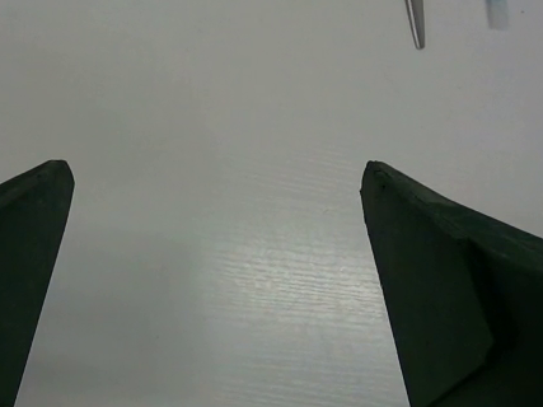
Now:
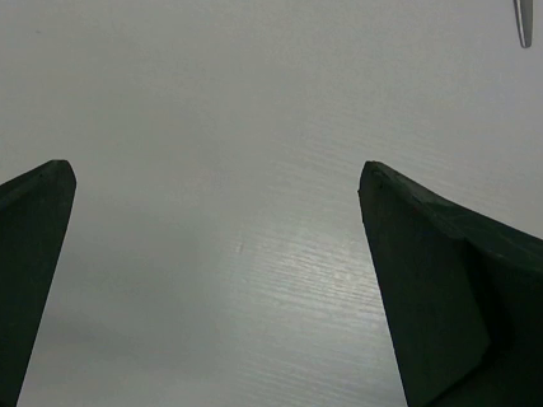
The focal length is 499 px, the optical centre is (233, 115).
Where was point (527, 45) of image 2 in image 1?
[421, 46]
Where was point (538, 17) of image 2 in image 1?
[430, 19]
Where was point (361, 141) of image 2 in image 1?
[272, 153]
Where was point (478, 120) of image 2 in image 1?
[381, 121]
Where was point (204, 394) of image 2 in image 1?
out of view
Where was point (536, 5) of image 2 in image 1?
[427, 8]
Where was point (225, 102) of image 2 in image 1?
[136, 128]
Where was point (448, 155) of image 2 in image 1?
[355, 158]
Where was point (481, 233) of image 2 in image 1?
on the gripper
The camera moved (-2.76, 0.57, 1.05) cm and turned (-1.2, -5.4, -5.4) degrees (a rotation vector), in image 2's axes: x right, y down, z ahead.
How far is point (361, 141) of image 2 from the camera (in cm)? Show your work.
Same point in image 1: (272, 153)
Lens distortion: small
With the camera's turn undone = (272, 153) rotated by (1.2, 5.4, 5.4) degrees = (316, 149)
Shift in x = 316 − 361 = -45 px
Pixels from centre = 316 − 233 = 83 px
Depth = (focal length × move right − pixels from centre × move ahead) / shift = (499 × (-2.76) − 83 × 1.05) / (-45) = (-1377.24 − 87.15) / (-45) = -1464.39 / (-45) = 32.5 cm
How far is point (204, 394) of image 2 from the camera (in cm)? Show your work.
Same point in image 1: out of view, so can't triangulate
Estimated depth ≈ 26.6 cm
